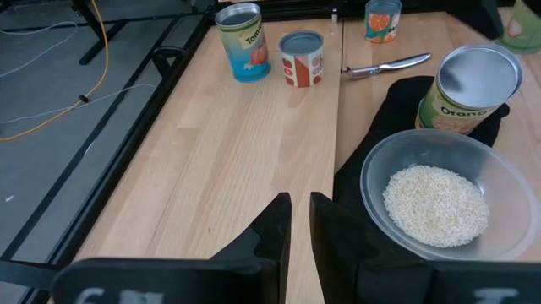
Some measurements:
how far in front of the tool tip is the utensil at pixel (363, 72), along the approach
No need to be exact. about 40 cm
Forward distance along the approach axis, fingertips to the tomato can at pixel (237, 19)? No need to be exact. about 36 cm
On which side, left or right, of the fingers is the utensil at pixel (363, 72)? right
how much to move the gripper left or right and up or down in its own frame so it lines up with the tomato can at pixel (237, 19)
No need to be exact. left: 6 cm / up: 11 cm
